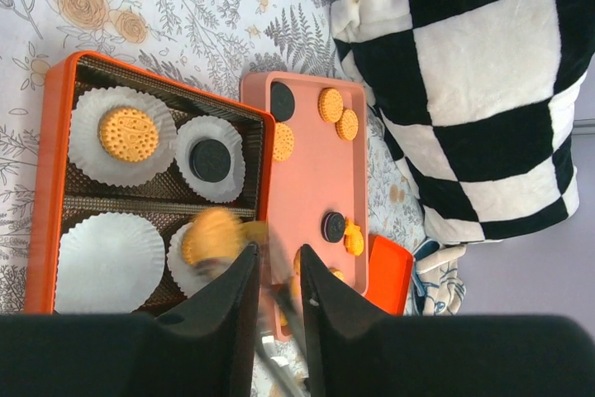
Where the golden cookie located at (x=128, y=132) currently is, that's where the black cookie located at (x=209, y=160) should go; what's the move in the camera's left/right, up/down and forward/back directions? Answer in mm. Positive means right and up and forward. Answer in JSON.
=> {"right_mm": -57, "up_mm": 16, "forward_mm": -65}
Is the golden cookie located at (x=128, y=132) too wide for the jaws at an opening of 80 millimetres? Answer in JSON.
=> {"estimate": false}
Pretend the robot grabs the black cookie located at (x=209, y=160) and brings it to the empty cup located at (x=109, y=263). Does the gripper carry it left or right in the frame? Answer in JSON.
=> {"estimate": "left"}
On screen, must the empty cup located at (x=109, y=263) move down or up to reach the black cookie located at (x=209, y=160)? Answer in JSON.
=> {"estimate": "up"}
